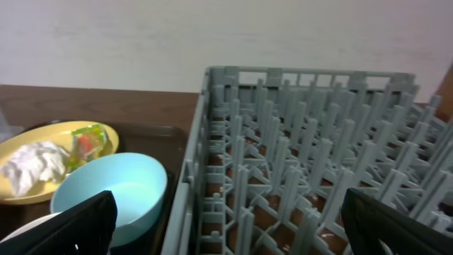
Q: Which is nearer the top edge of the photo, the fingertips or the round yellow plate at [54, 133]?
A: the round yellow plate at [54, 133]
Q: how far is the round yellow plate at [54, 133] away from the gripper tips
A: 0.427 metres
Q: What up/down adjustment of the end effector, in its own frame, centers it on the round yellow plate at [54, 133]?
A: down 0.106 metres
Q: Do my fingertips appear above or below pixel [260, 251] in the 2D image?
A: above
